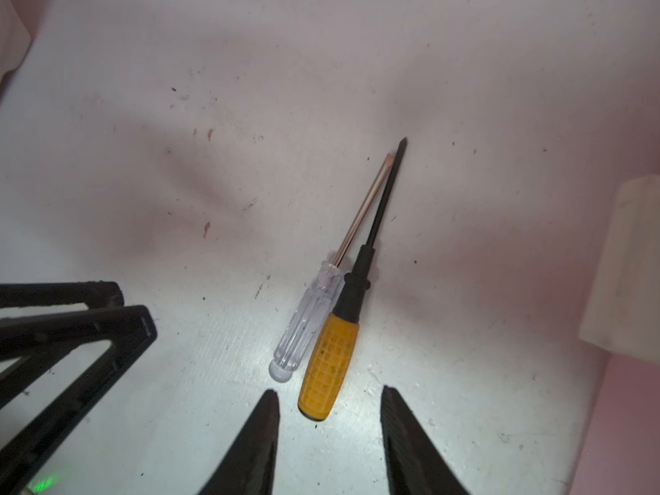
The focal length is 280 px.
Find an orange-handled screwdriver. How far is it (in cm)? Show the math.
Pixel: (326, 372)
Edges: (309, 418), (407, 142)
Size in the image = √((407 - 309)² + (418 - 142)²) = 293 px
True size ≈ 16.1 cm
Depth = focal length × true size / size in the image = 280 × 16.1 / 293 = 15.4 cm
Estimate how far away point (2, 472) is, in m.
0.082
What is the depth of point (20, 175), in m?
0.235
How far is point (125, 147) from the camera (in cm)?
21.4
